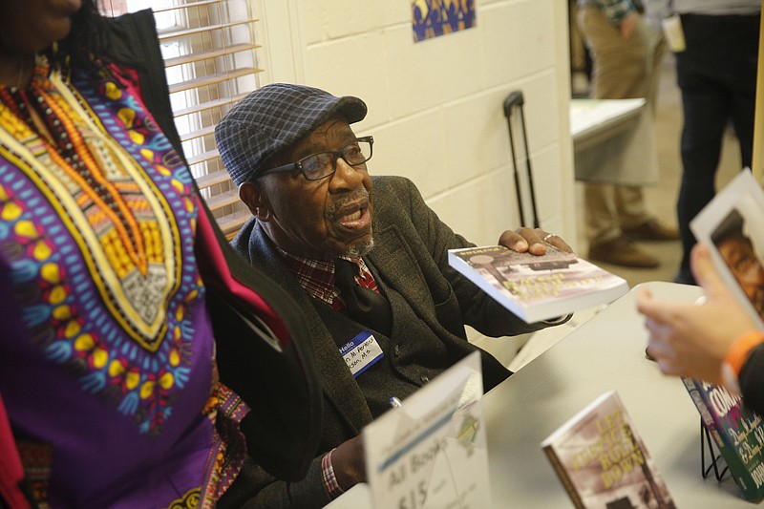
Could you tell me whether the book on display stand @ (x=605, y=459) would fit into a gap 0.35 feet wide? Write 1 for yes and 0 for no.
=> 0
Is the width of the brown shoe @ (x=623, y=253) above 0.2 feet? Write 1 for yes and 0 for no.
=> 1
